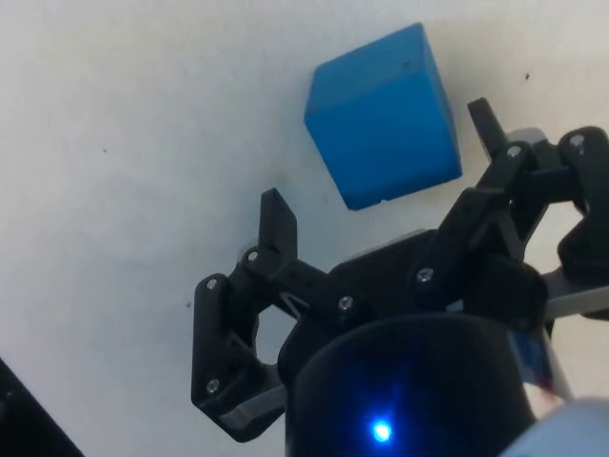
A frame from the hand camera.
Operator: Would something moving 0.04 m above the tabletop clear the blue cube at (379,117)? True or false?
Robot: False.
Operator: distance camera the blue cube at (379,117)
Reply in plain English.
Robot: About 0.218 m from the camera.
